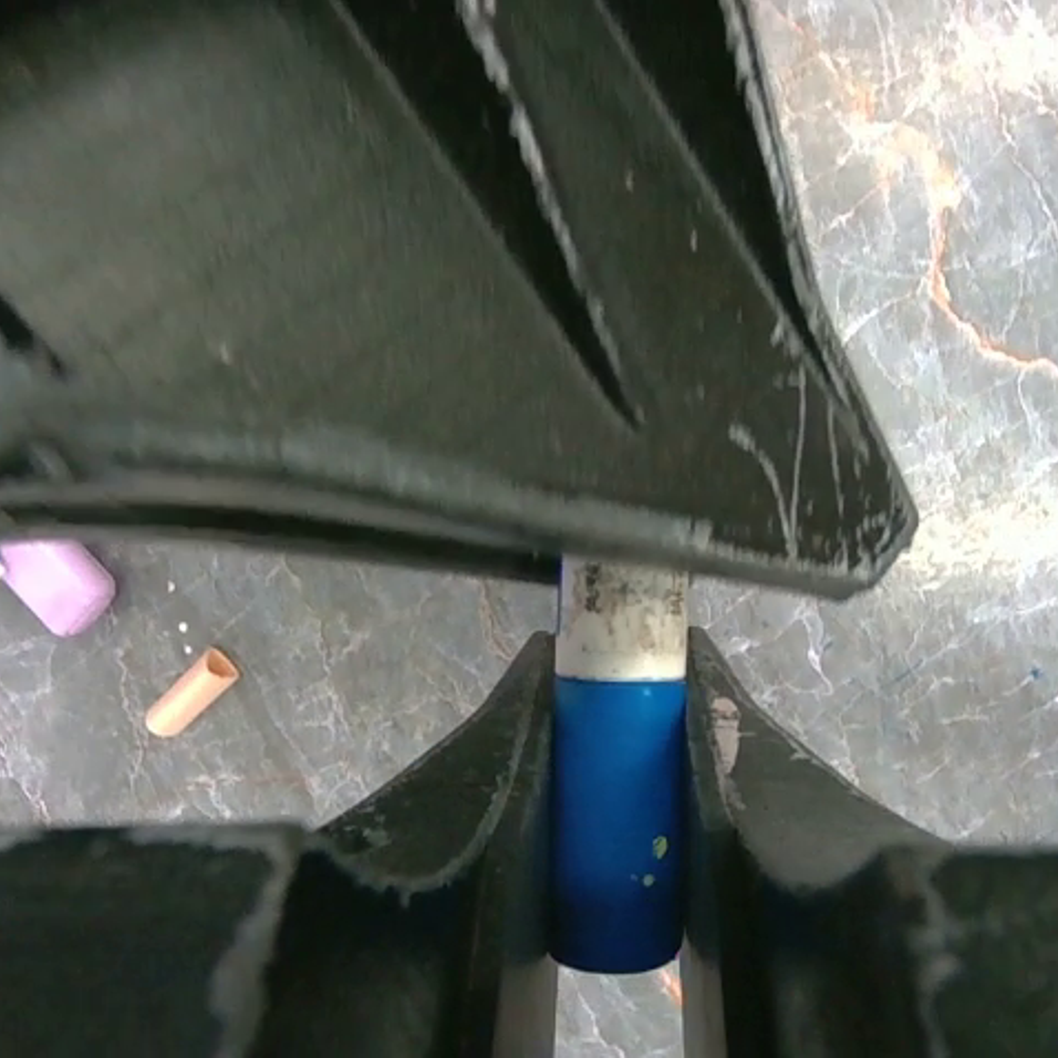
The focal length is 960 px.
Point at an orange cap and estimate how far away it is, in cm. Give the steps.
Location: (193, 691)
Opposite edges: (154, 733), (229, 658)
Apparent size = √((229 − 154)² + (733 − 658)²) = 106 px
True size ≈ 3.3 cm
Depth = focal length × true size ÷ apparent size = 960 × 3.3 ÷ 106 = 29.9 cm
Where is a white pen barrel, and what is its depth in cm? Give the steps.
Location: (623, 620)
Opposite edges: (562, 617), (687, 627)
Apparent size = √((687 − 562)² + (627 − 617)²) = 125 px
True size ≈ 1.4 cm
Depth = focal length × true size ÷ apparent size = 960 × 1.4 ÷ 125 = 10.8 cm
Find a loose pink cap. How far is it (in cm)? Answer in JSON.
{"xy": [58, 583], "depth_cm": 28.4}
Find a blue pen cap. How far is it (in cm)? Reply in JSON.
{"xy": [618, 826], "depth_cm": 10.3}
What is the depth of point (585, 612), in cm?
10.2
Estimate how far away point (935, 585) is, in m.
0.276
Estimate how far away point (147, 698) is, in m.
0.308
